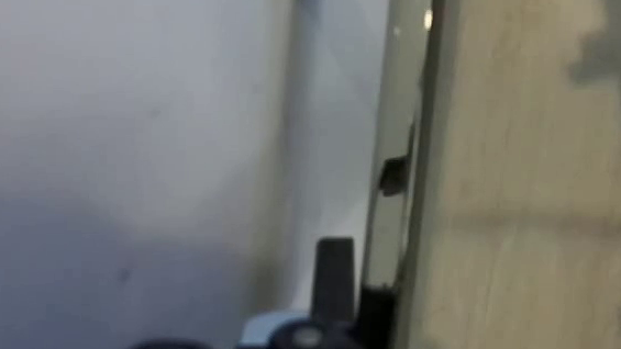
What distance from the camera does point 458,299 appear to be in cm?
93.2

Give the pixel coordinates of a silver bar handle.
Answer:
(412, 46)

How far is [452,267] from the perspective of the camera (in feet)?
3.07

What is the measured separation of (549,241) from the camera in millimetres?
897

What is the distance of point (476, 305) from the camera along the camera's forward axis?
92.5 cm

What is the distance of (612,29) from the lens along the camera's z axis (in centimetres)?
87.6

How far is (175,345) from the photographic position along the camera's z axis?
117 mm

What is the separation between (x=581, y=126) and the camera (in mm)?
886

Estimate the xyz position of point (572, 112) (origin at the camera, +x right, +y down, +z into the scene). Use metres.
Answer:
(0.295, -0.070, 0.891)

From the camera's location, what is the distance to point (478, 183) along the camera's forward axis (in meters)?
0.93

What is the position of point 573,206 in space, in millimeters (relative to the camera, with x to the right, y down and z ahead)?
(296, 36, 889)
